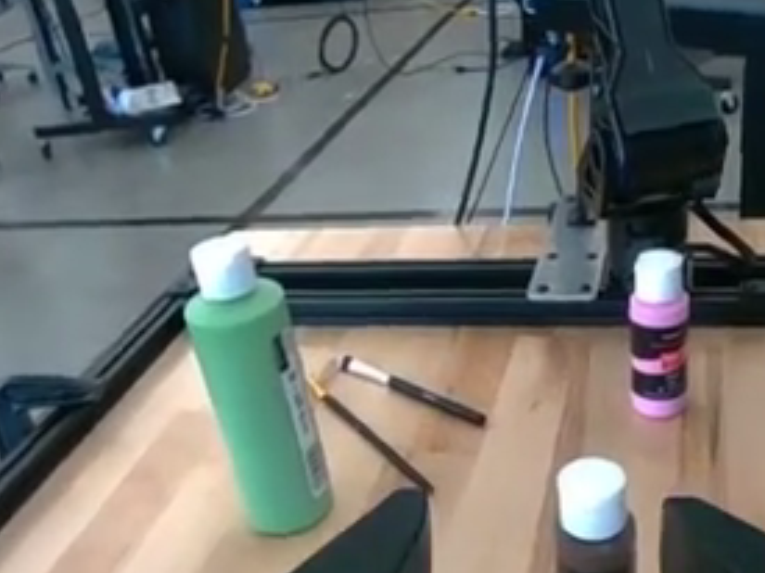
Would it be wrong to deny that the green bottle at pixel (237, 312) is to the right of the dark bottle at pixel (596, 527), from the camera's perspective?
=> no
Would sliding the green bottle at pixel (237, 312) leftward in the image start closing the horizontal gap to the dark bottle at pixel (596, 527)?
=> no
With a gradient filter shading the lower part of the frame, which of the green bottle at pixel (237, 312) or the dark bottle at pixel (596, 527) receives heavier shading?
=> the dark bottle
